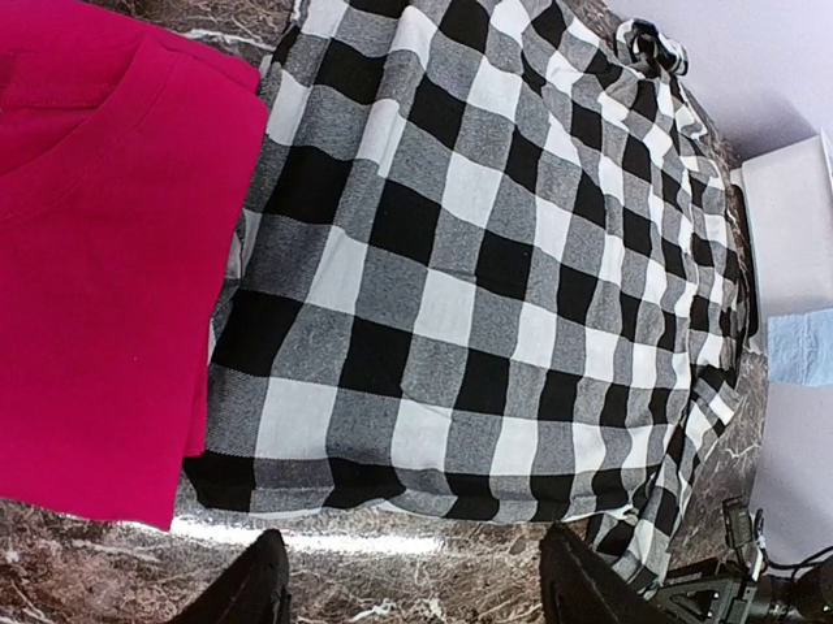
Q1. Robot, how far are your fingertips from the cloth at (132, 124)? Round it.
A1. 19 centimetres

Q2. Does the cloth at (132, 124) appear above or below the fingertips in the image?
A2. above

